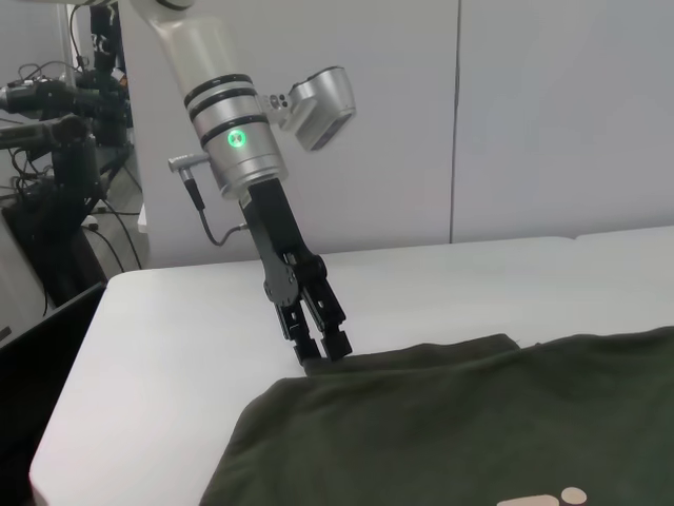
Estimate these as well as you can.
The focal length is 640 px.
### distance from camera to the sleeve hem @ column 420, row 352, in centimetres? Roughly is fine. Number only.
55

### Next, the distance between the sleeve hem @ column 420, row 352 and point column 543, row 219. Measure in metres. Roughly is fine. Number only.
0.41

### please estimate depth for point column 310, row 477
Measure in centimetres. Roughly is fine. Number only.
39

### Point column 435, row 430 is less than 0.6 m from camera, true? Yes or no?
yes

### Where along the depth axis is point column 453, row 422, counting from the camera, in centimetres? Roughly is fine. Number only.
44

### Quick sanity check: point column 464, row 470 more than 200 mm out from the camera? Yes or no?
yes

